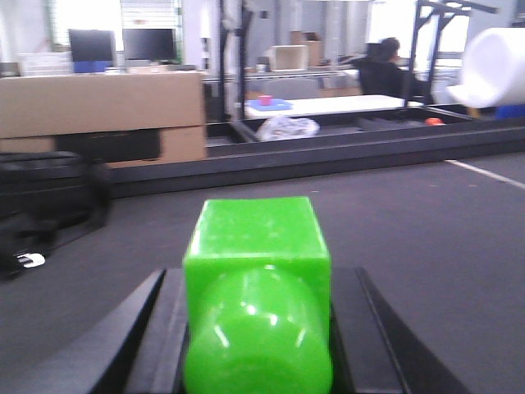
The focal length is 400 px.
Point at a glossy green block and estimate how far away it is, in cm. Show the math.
Pixel: (256, 271)
Edge pixels: (186, 295), (330, 295)
Size in the image = 330 - 186 = 144 px
Actual size: about 3.1 cm
Depth = focal length * actual size / size in the image = 400 * 3.1 / 144 = 8.6 cm
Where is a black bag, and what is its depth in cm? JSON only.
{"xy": [48, 196], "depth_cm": 77.1}
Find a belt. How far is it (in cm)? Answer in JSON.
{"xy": [426, 246], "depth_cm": 72.2}
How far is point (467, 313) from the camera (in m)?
0.551
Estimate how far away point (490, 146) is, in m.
1.244
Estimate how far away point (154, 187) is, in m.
0.961
